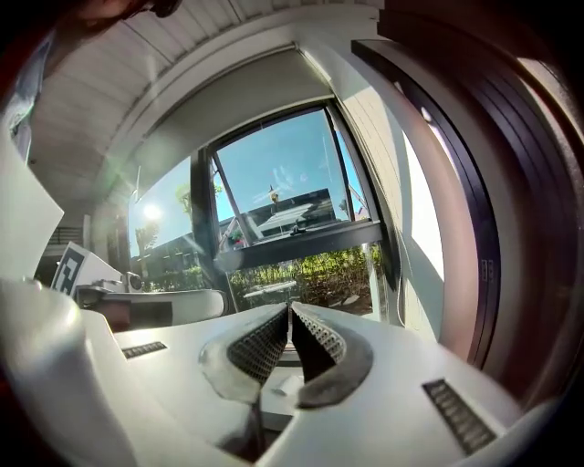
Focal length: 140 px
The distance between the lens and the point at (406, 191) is 14.1 inches.
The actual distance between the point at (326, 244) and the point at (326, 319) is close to 21.2 inches.
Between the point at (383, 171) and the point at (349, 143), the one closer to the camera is the point at (383, 171).
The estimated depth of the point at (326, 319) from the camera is 3.0 inches.
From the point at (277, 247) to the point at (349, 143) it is 24.4 inches.
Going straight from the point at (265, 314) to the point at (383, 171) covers 24.4 inches.
